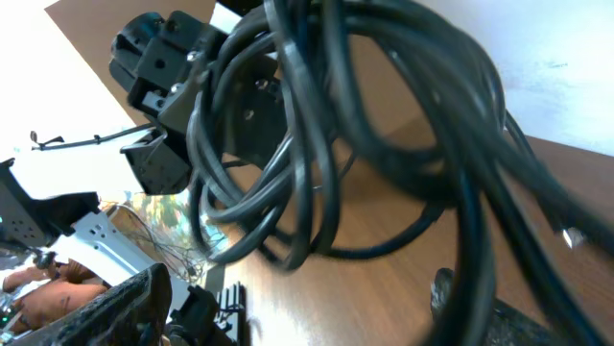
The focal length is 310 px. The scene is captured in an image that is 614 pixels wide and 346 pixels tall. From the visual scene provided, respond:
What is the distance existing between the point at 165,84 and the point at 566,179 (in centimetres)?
65.3

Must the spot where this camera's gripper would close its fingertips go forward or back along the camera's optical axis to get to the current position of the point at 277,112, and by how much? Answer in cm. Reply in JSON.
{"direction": "forward", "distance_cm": 12.4}

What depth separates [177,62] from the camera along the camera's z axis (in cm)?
20.0

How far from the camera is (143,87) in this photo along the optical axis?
205 mm

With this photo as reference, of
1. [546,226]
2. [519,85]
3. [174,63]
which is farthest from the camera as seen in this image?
[519,85]

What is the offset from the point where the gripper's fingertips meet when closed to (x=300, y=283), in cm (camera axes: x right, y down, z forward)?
(-0.8, 20.3, 57.2)

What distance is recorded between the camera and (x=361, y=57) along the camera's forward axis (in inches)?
38.80

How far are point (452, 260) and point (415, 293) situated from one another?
0.278 ft

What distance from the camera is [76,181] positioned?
1.193 feet

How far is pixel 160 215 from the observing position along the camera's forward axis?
2.944 m

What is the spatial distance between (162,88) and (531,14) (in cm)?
63.3

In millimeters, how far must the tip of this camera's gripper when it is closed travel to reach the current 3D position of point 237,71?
94

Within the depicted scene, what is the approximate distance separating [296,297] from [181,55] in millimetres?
551

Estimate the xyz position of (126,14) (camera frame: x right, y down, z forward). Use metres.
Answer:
(-0.486, -0.426, 0.841)

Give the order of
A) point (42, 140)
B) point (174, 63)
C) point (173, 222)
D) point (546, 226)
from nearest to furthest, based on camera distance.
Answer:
point (174, 63)
point (42, 140)
point (546, 226)
point (173, 222)

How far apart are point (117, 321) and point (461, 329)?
8.0 centimetres

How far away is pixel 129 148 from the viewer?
1.030 ft

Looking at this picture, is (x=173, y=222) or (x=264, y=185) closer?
(x=264, y=185)

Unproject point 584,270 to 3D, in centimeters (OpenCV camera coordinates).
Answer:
(36.9, 13.0, 40.8)

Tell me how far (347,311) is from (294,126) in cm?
52.0

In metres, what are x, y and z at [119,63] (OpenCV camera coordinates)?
(-0.159, -0.092, 0.265)

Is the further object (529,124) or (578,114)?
(529,124)

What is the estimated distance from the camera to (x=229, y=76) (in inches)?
5.41

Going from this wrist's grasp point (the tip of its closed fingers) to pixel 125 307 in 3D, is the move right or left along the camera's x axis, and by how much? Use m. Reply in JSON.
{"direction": "left", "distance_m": 0.041}

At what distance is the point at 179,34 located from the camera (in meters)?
0.195

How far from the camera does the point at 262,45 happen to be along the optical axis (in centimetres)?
12.5

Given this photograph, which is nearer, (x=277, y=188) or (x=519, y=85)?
(x=277, y=188)
